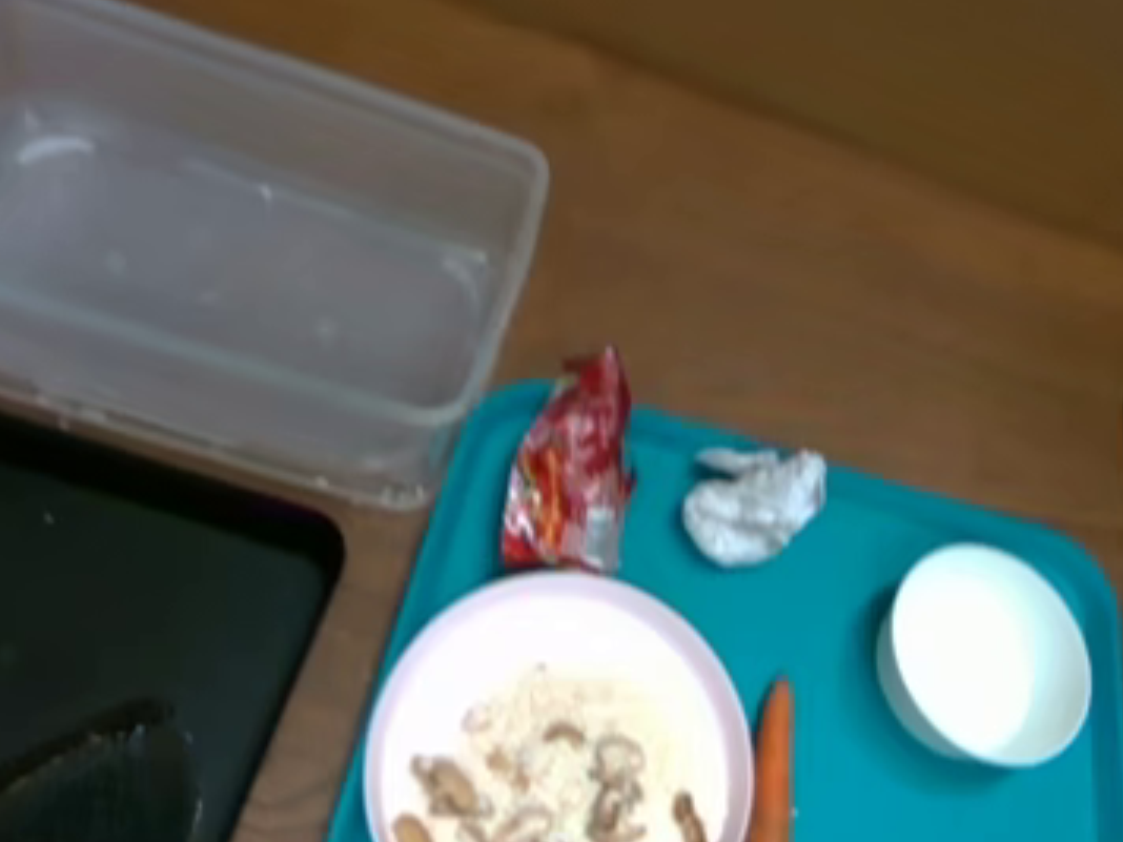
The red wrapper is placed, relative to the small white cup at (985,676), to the left in this shot.
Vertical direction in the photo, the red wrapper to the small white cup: down.
